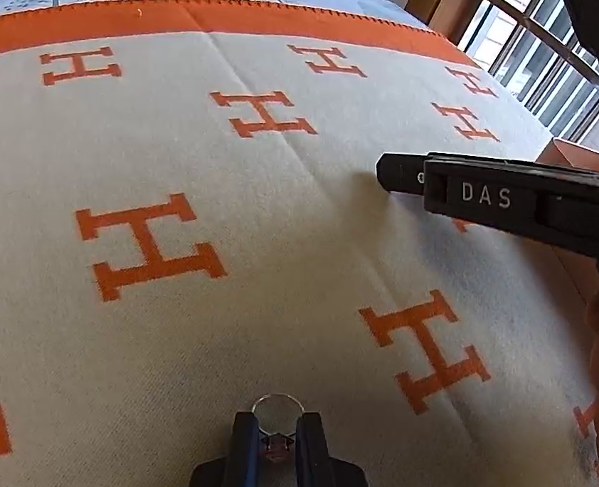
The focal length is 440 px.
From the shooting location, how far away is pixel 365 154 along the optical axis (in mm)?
237

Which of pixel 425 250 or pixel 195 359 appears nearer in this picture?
pixel 195 359

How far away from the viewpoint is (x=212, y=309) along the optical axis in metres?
0.15

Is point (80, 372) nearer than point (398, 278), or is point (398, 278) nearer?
point (80, 372)

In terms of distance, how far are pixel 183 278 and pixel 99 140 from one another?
0.285 feet

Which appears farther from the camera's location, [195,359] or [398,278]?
[398,278]

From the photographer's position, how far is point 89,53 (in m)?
0.23

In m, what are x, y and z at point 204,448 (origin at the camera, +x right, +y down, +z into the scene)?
(-0.027, 0.059, 0.115)

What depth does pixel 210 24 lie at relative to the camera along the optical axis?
11.87 inches

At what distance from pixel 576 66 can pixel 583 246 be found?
759 mm

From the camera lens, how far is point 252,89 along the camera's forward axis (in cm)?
24.9

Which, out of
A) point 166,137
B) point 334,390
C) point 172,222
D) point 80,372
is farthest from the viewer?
point 166,137

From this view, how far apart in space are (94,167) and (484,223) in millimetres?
154

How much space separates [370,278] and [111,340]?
103mm

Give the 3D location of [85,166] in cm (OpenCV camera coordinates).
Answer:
(-9.1, -3.6, 17.2)

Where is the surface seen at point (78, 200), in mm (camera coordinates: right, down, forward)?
(-87, -20, 159)

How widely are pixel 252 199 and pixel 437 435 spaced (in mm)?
121

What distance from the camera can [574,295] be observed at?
22.6 cm

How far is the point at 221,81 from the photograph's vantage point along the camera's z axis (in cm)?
24.6

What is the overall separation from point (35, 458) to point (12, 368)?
30 mm

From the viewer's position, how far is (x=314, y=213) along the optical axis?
193 mm

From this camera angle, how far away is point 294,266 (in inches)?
6.66

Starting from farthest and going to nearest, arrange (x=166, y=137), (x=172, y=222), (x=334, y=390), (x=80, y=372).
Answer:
1. (x=166, y=137)
2. (x=172, y=222)
3. (x=334, y=390)
4. (x=80, y=372)
